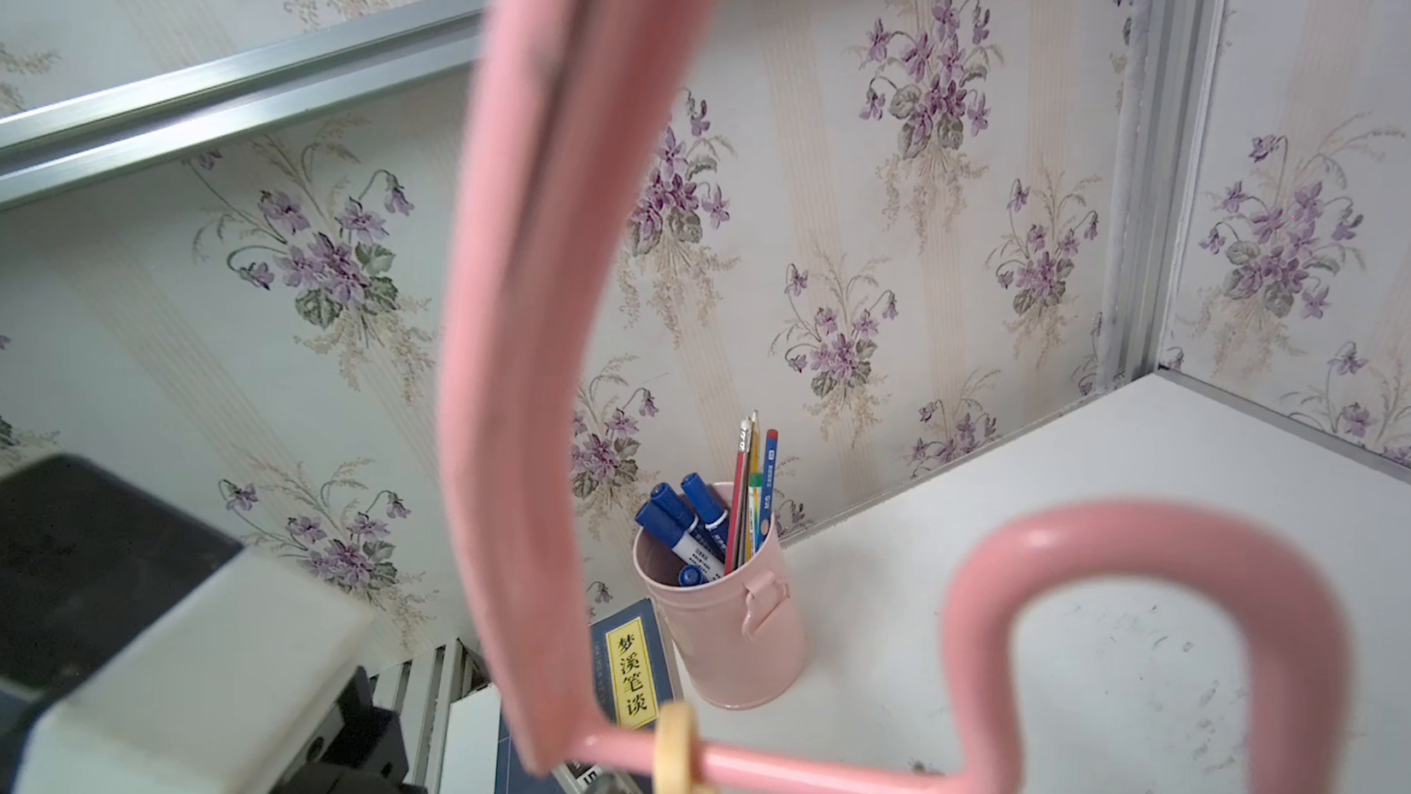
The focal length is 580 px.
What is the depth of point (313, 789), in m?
0.122
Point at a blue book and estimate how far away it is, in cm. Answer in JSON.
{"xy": [636, 683], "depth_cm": 42.1}
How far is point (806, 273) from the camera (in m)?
0.485
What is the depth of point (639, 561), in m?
0.368
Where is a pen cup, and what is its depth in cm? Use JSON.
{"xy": [733, 619], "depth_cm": 35.0}
